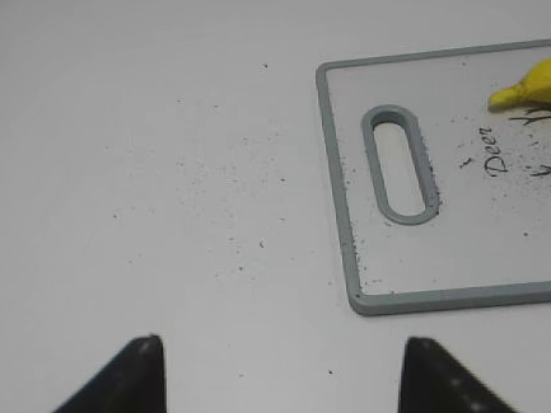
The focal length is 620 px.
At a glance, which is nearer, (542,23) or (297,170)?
(297,170)

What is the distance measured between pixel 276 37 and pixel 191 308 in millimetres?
267

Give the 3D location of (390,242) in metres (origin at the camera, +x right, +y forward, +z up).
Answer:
(0.072, 0.393, -0.022)

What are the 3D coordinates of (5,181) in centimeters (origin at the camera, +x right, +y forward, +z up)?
(-19.8, 46.0, 1.9)

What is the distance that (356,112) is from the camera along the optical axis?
47.0cm

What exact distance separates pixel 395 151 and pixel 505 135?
0.253 feet

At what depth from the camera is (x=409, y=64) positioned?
0.499 meters

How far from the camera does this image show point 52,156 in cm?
47.2

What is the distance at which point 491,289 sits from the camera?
0.366m

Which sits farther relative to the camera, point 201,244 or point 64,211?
point 64,211

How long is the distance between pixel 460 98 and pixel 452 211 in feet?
0.356

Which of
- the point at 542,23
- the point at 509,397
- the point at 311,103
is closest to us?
the point at 509,397

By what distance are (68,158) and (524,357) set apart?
1.115 feet

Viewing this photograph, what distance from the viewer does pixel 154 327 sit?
375 mm

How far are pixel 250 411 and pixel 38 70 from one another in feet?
1.172

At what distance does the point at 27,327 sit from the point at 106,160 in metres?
0.139

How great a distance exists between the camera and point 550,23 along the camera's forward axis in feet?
1.711

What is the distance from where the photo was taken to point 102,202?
17.32 inches

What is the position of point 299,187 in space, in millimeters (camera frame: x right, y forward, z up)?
(17, 434, 13)

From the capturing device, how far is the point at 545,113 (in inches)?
17.77

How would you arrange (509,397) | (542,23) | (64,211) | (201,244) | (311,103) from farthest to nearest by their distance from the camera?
(542,23) > (311,103) > (64,211) > (201,244) > (509,397)

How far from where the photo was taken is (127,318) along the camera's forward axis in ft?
1.247

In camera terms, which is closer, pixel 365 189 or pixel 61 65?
pixel 365 189
